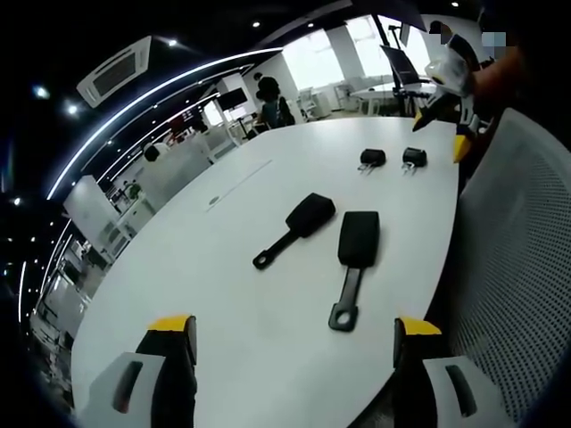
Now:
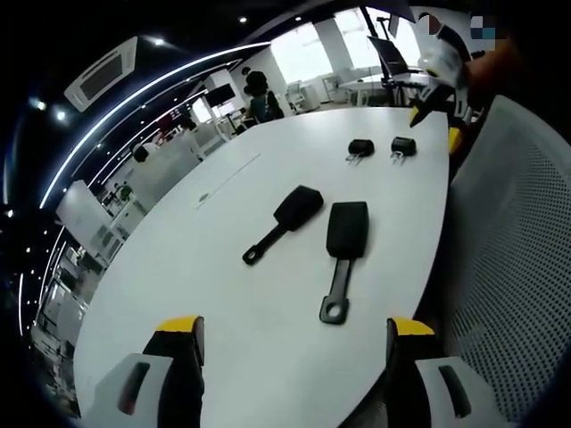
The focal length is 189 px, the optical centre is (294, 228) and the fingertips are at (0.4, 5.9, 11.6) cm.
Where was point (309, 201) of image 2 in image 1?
[321, 208]
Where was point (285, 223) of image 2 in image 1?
[296, 229]
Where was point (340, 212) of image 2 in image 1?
[352, 221]
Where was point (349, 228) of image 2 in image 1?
[360, 237]
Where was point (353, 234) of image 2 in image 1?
[364, 243]
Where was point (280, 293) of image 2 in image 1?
[290, 299]
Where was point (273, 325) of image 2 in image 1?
[281, 330]
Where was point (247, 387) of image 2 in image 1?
[251, 390]
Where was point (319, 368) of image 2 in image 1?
[326, 374]
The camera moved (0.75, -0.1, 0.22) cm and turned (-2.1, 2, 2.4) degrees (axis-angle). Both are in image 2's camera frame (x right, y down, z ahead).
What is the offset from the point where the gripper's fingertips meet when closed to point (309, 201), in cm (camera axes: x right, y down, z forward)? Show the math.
Same point in image 1: (321, 208)
Lens distortion: small
Corrected for the turn = (321, 208) rotated by (2.1, -2, -2.4) degrees = (313, 200)
Shift in x = 313 − 309 = 4 px, too small to triangulate
Estimated depth ≈ 28.7 cm
Right of the camera = (x − centre x) × depth ÷ focal length = (309 − 294) × 28.7 ÷ 189 = 2.3 cm
Down from the camera = (y − centre y) × depth ÷ focal length = (201 − 228) × 28.7 ÷ 189 = -4.1 cm
From the fingertips = (right, down, depth) − fingertips = (2.3, -4.1, 28.7) − (0.4, 5.9, 11.6) = (1.9, -10.0, 17.1) cm
Between the fingers? no
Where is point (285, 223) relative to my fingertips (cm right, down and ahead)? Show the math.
Same point in image 1: (296, 229)
Lens distortion: small
Corrected for the turn = (296, 229) rotated by (2.1, -2, -2.4) degrees = (289, 222)
Shift in x = 289 − 285 = 4 px, too small to triangulate
Estimated depth ≈ 28.6 cm
Right of the camera = (x − centre x) × depth ÷ focal length = (285 − 294) × 28.6 ÷ 189 = -1.4 cm
Down from the camera = (y − centre y) × depth ÷ focal length = (223 − 228) × 28.6 ÷ 189 = -0.8 cm
From the fingertips = (right, down, depth) − fingertips = (-1.4, -0.8, 28.6) − (0.4, 5.9, 11.6) = (-1.8, -6.7, 17.0) cm
Between the fingers? no
